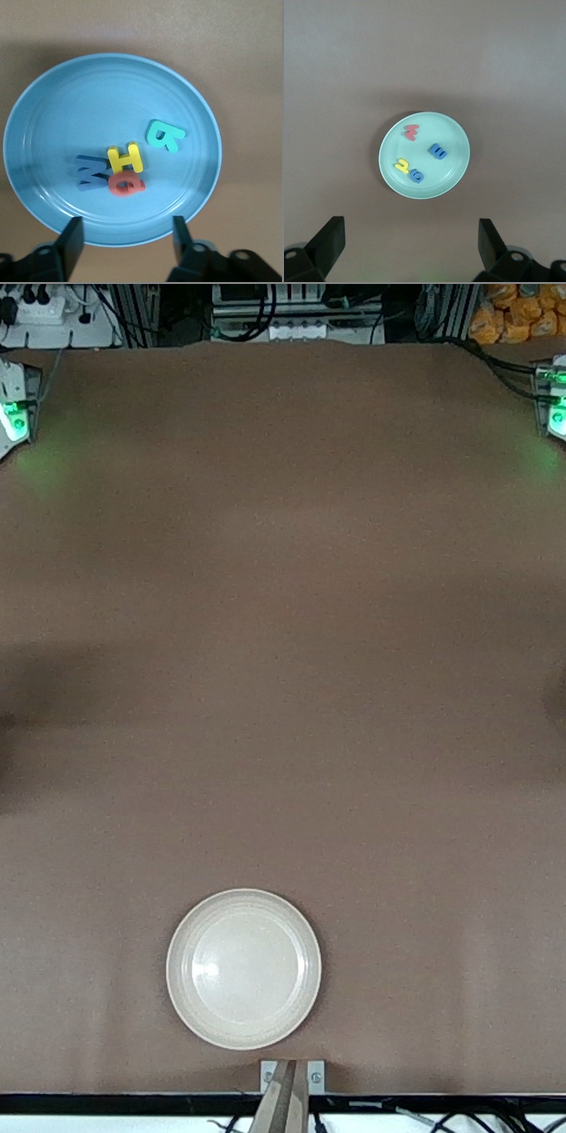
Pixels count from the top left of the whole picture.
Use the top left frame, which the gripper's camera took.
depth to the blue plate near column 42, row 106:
19.6 centimeters
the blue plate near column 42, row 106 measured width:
19.4 centimeters
